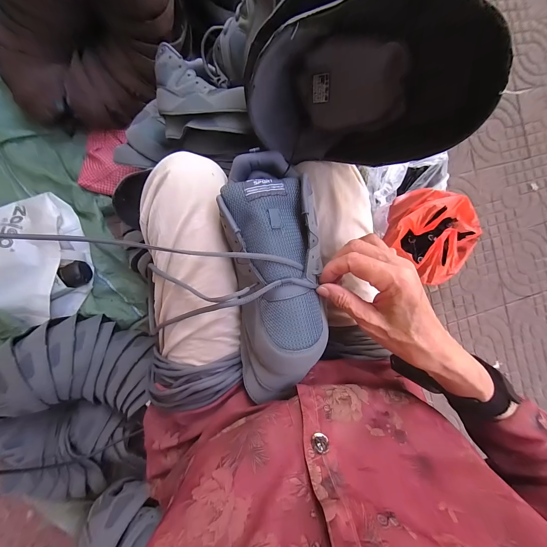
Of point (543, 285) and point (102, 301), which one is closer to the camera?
point (102, 301)

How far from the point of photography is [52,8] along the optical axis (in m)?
0.477

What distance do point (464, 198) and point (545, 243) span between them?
0.561m

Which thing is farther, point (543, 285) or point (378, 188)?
point (543, 285)

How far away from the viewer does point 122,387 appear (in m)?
0.545

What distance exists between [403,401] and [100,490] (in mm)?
671

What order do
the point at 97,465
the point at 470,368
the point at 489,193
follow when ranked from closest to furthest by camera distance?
the point at 470,368 → the point at 97,465 → the point at 489,193

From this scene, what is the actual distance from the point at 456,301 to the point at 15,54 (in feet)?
4.344

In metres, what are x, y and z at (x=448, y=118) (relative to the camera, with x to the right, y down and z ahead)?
(0.148, -0.131, 0.206)

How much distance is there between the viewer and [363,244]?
241 millimetres

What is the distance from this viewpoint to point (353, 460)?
7.44 inches

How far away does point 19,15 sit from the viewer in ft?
1.558

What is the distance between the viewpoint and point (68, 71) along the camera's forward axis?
524mm

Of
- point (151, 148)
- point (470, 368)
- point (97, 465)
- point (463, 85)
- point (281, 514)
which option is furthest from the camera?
point (97, 465)

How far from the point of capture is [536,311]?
0.888 metres

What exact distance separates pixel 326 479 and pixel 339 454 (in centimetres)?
2.5

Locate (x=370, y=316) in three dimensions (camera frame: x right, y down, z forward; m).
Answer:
(0.089, 0.040, 0.225)

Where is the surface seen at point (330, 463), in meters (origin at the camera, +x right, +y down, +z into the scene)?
(0.043, 0.145, 0.186)

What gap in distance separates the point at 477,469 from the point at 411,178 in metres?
0.786

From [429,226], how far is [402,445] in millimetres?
602

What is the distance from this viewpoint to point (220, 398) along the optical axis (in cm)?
28.8

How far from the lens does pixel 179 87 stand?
1.207ft
